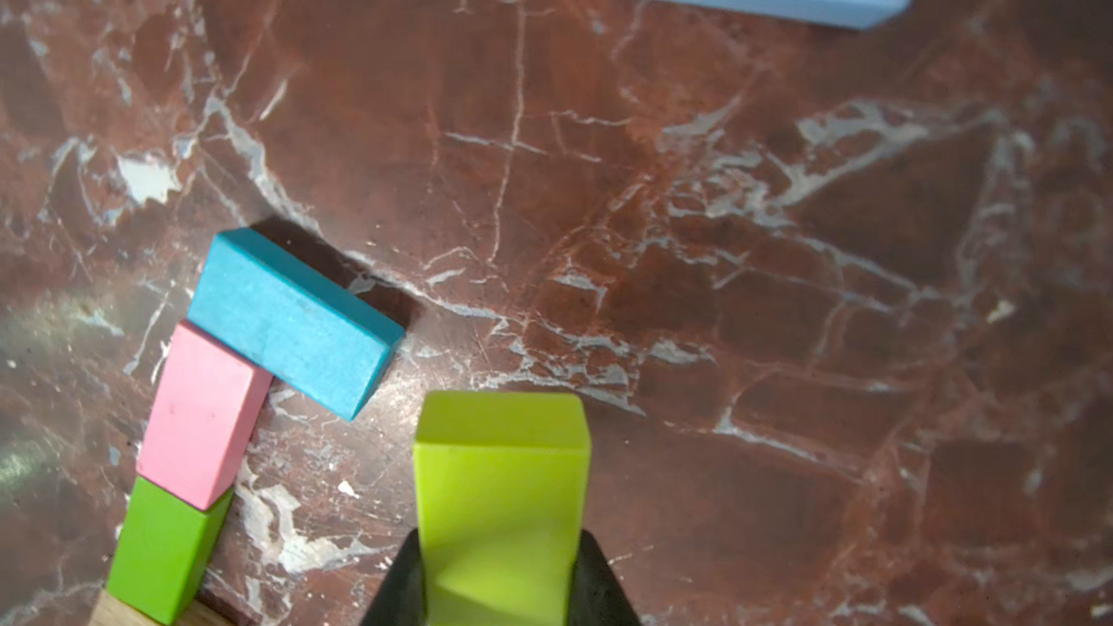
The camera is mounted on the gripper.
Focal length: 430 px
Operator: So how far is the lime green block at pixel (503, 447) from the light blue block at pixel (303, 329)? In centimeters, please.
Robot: approx. 8.3 cm
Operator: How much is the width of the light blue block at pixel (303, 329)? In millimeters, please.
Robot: approx. 32 mm
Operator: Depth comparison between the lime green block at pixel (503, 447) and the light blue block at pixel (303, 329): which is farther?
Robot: the light blue block
